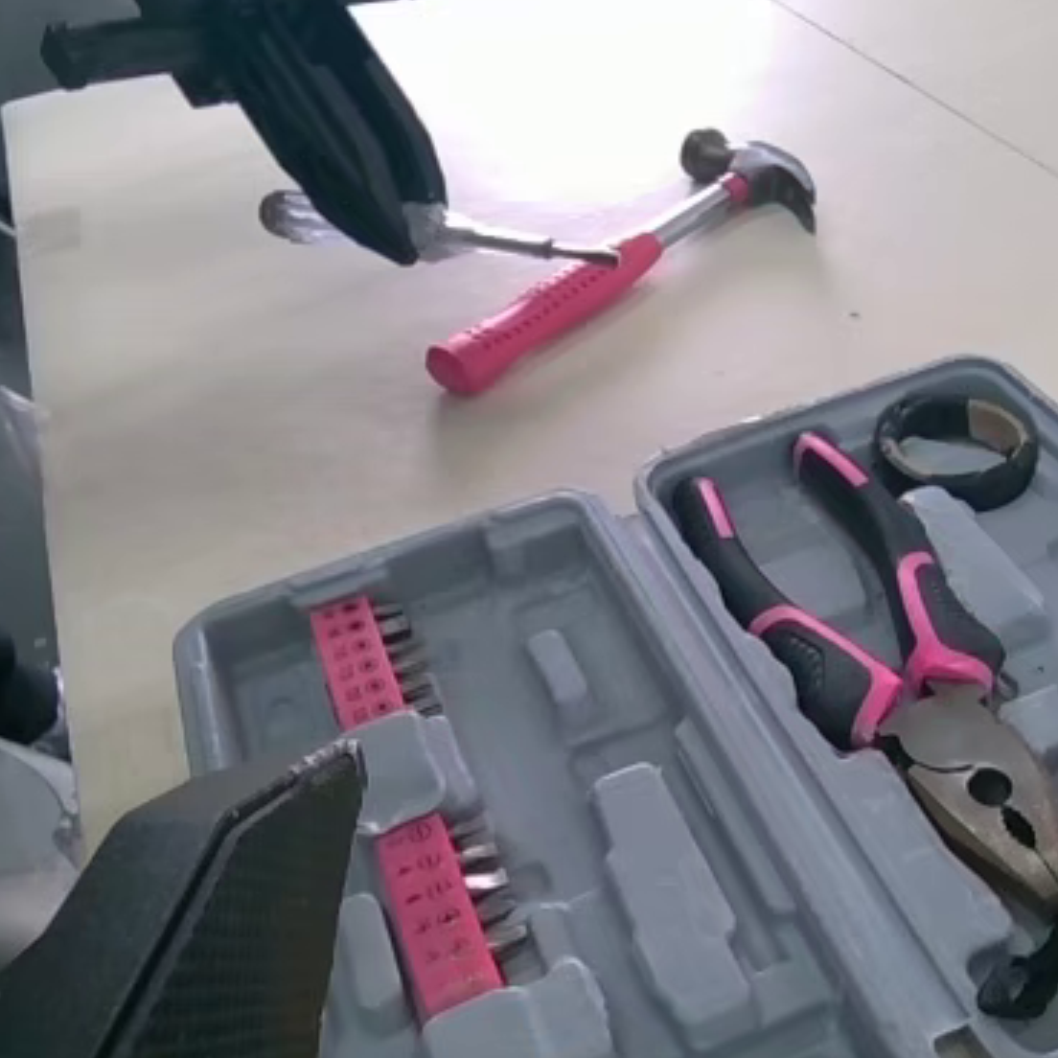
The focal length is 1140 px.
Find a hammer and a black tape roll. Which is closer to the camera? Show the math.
Hammer: at (737, 173), depth ≈ 45.4 cm
Black tape roll: at (999, 429), depth ≈ 33.0 cm
Depths: 33.0 < 45.4
Answer: black tape roll
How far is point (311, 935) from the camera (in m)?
0.085
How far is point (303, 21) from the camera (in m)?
0.328
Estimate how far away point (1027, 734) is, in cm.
25.7
